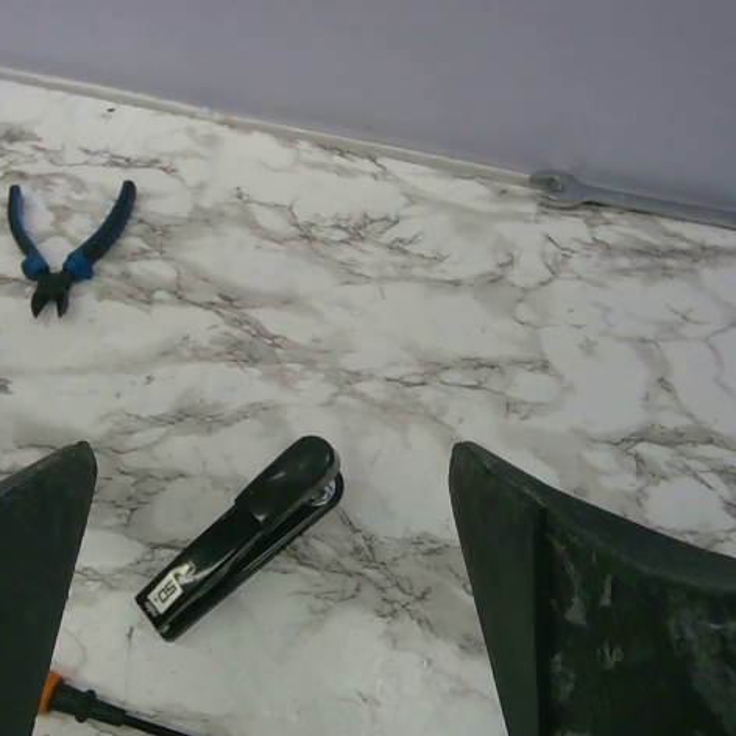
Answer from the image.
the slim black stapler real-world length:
14.4 cm
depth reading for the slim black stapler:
35.3 cm
